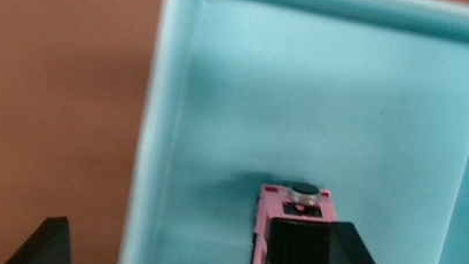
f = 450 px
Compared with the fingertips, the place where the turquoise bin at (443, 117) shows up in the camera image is higher.
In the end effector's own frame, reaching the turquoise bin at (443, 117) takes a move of 7 inches to the right, 0 inches up and 6 inches forward.
